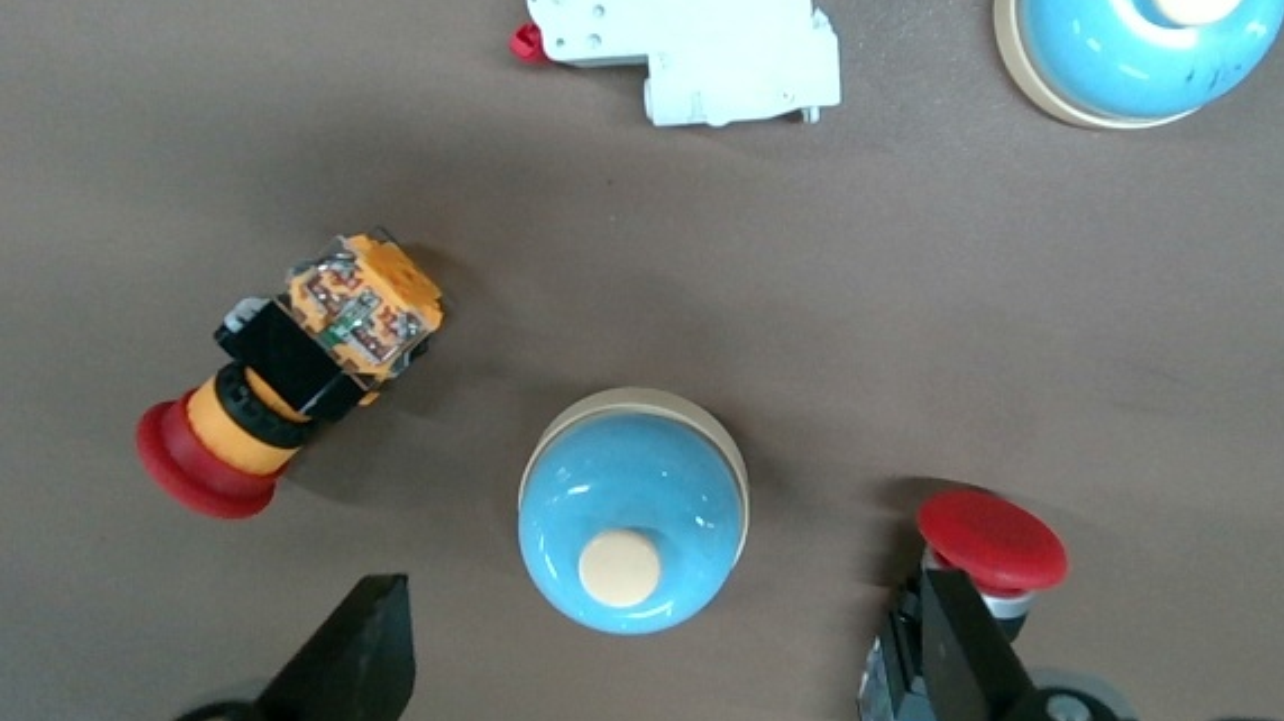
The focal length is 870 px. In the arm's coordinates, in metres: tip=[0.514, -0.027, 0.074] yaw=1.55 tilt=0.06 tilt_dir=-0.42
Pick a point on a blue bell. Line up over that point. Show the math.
Blue bell: at (631, 513)
Going straight down, the gripper lands at: (681, 479)
Error right in the picture ≈ -0.012 m
Error up in the picture ≈ -0.007 m
Picture right, in the arm's axes = (cos(yaw), sin(yaw)) = (cos(1.55), sin(1.55)) = (0.021, 1.000)
Picture up, in the arm's axes = (-sin(yaw), cos(yaw)) = (-1.000, 0.021)
Move = error right × picture right + error up × picture up = -0.012 × (0.021, 1.000) + (-0.007) × (-1.000, 0.021) = (0.007, -0.012) m
Goal = tip + move = (0.514, -0.027) + (0.007, -0.012) = (0.521, -0.039) m
Length of the move = √(0.007² + (-0.012)²) = 0.014 m
Lined up to begin with (within 0.02 m)? 0.014 < 0.02, so yes
